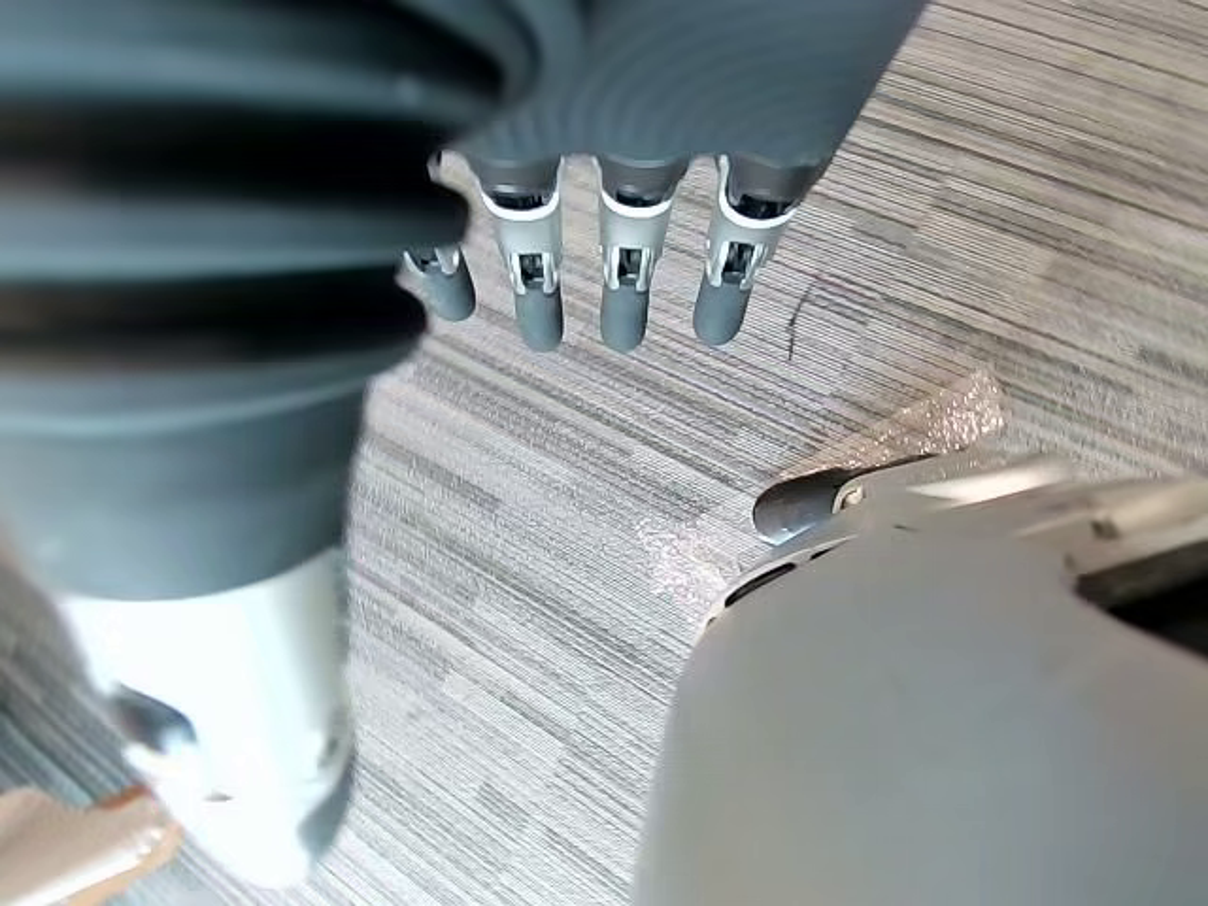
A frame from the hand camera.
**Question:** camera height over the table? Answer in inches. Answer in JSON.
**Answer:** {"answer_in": 23.5}

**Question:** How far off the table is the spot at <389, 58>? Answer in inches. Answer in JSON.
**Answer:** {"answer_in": 22.2}

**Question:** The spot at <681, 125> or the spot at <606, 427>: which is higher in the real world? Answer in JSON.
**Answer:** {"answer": "spot at <681, 125>"}

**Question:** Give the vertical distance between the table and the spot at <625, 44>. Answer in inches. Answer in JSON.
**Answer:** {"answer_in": 21.6}

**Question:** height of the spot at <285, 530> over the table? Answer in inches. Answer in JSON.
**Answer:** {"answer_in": 21.0}

